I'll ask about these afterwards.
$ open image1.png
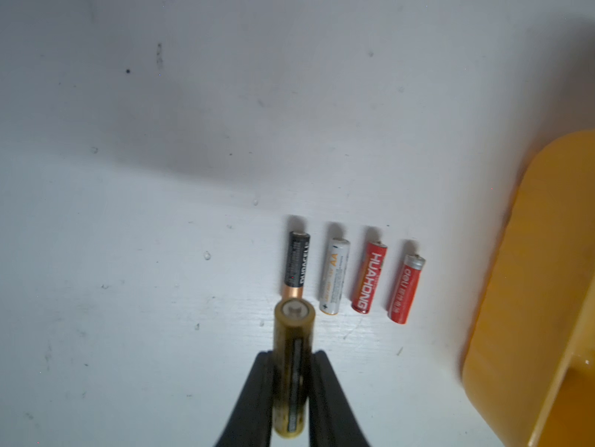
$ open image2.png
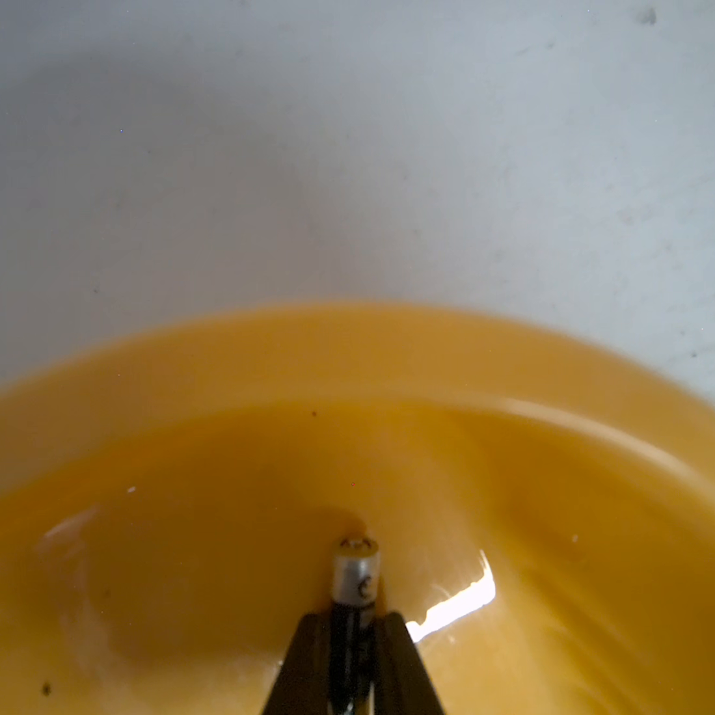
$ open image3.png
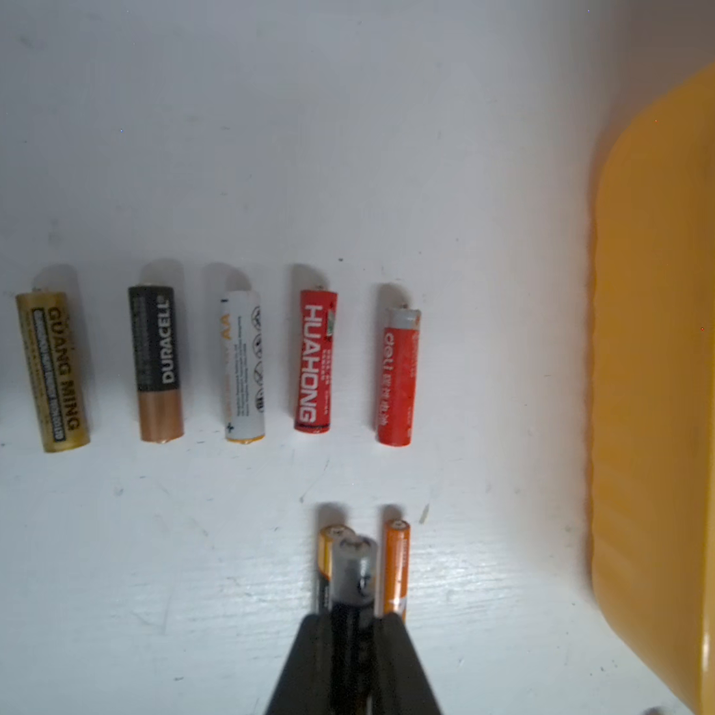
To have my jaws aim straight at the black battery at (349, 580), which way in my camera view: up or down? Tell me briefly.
Direction: up.
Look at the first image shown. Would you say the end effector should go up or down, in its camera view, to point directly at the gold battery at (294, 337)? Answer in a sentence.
I'd say up.
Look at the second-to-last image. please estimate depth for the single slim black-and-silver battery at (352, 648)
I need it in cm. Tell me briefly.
About 8.8 centimetres.
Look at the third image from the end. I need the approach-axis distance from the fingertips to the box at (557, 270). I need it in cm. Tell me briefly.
About 6.3 centimetres along the axis.
